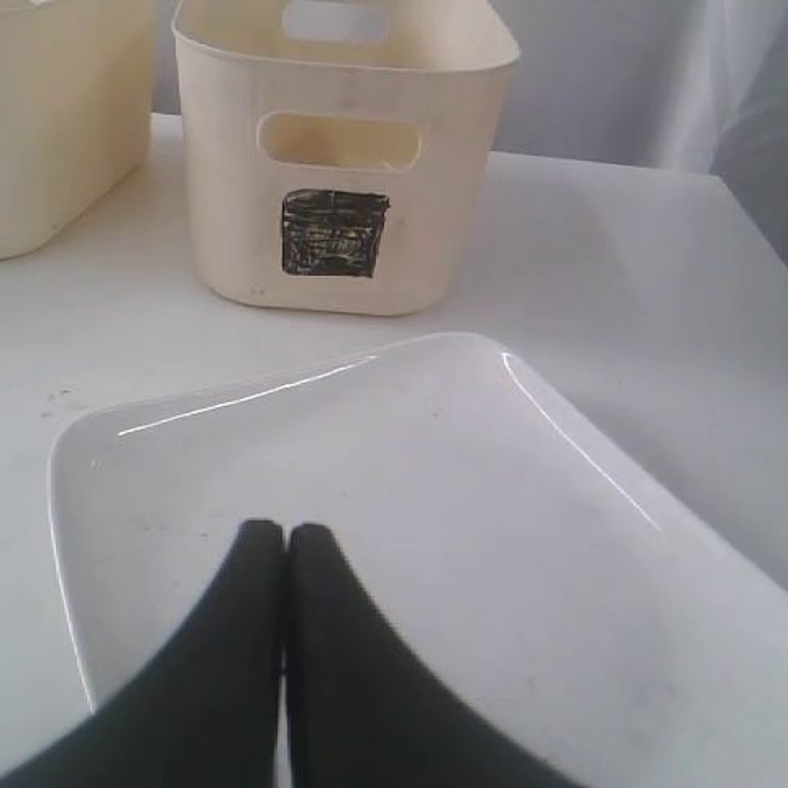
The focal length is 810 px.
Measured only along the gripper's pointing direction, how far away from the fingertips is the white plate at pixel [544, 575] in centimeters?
16.9
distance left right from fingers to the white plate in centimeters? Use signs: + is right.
10.4
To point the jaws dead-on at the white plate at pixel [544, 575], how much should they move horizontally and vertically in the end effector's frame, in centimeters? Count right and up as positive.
(10.4, -11.9)
